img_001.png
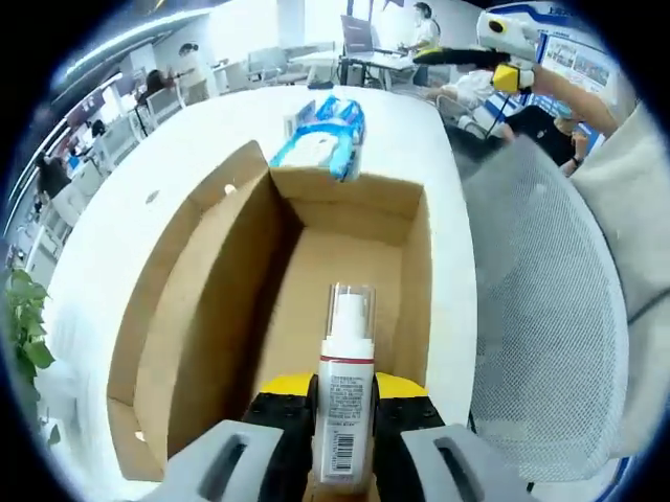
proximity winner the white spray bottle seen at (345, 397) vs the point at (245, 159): the white spray bottle seen at (345, 397)
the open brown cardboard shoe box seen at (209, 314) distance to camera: 14 centimetres
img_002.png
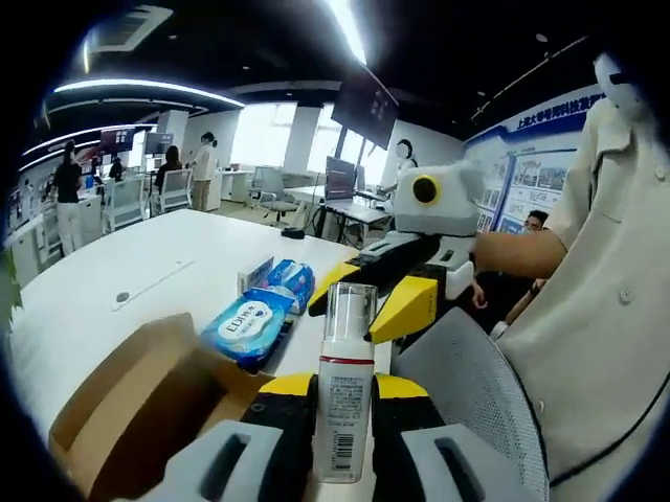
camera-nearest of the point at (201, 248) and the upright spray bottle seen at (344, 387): the upright spray bottle seen at (344, 387)
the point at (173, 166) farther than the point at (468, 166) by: 186 centimetres
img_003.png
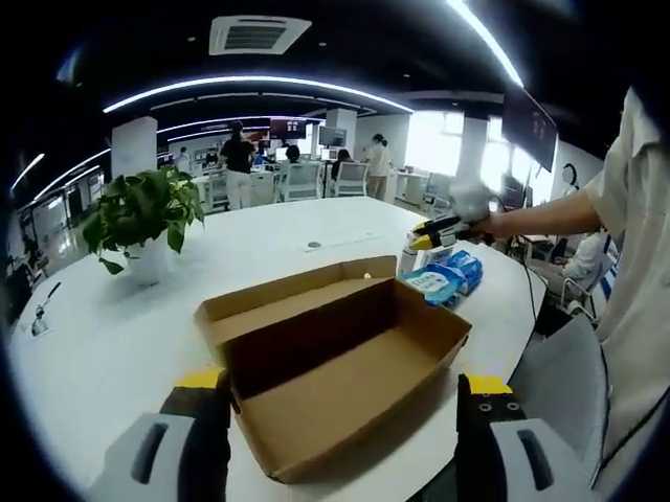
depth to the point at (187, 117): 362 centimetres
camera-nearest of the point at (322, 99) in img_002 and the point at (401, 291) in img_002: the point at (401, 291) in img_002
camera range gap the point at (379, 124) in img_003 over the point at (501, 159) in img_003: 191 centimetres
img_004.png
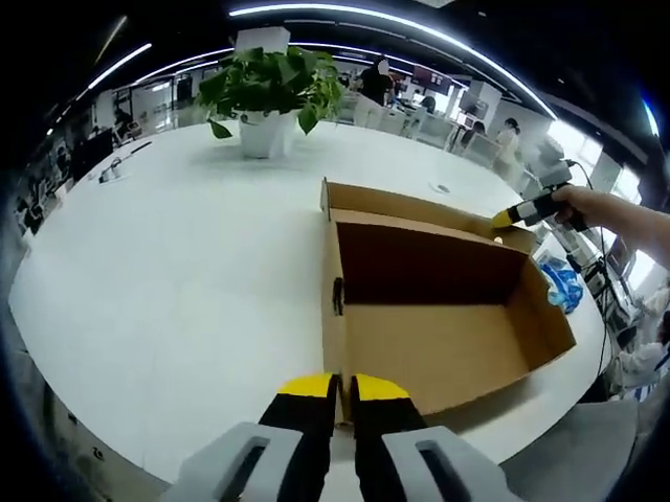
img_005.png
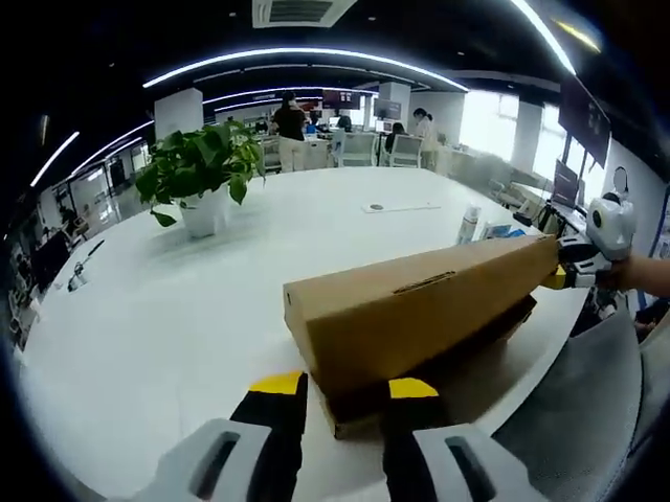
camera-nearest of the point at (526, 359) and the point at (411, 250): the point at (526, 359)
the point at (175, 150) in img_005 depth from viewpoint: 31 centimetres
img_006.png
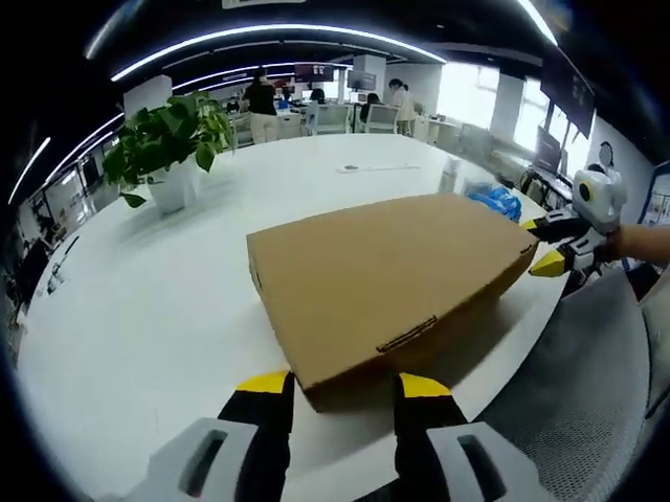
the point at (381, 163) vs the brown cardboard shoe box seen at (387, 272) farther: the point at (381, 163)
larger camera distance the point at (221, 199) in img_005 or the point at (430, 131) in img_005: the point at (430, 131) in img_005
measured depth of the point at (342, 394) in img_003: 26 centimetres
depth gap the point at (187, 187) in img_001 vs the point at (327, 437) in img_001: 23 centimetres
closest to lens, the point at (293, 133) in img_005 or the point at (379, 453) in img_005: the point at (379, 453) in img_005
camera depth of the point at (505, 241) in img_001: 25 centimetres
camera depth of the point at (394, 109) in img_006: 240 centimetres
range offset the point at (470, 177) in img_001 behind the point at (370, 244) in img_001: 7 centimetres
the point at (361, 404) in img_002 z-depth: 9 centimetres
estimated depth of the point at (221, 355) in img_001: 15 centimetres
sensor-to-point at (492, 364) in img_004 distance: 20 centimetres
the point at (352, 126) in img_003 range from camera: 522 centimetres
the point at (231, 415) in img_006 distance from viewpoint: 6 centimetres
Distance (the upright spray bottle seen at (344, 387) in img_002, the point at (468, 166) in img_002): 20 centimetres
